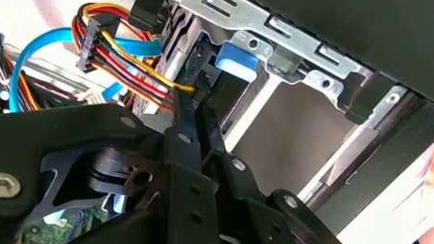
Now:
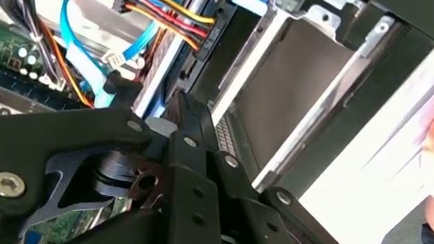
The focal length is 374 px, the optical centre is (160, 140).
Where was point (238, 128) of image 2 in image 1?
hidden
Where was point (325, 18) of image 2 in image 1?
[325, 83]
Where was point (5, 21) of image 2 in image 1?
out of view
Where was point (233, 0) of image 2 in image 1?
[217, 64]
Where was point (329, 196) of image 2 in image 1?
hidden
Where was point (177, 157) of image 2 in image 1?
on the gripper
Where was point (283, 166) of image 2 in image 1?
hidden
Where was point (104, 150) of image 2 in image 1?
on the gripper
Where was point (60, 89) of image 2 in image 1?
hidden
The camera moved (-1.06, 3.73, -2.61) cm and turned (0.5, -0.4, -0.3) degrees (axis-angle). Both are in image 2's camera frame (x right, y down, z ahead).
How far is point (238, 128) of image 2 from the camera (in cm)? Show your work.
Same point in image 1: hidden, so can't triangulate
Depth ≈ 33.0 cm
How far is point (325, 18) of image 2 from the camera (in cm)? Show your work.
Same point in image 1: (325, 83)
Lens distortion: small
Corrected for the turn = (325, 83) rotated by (-0.5, 0.4, 0.3) degrees = (328, 87)
Disparity in y = 87 − 18 = 69 px
Pixels from centre = 87 − 140 = -53 px
Depth = (focal length × move down − pixels from centre × move ahead) / disparity = (374 × 3.73 − (-53) × (-2.61)) / 69 = (1395.02 − 138.33) / 69 = 1256.69 / 69 = 18.2 cm
